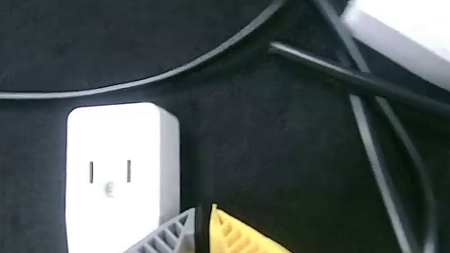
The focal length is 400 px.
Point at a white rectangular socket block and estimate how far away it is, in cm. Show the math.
Location: (122, 146)
Opposite edges: (66, 189), (179, 189)
Size in the image = 179 - 66 = 113 px
True size ≈ 3.2 cm
Depth = focal length × true size / size in the image = 400 × 3.2 / 113 = 11.3 cm
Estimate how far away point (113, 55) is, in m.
0.136
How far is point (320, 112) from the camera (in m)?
0.132
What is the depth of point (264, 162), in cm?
13.2
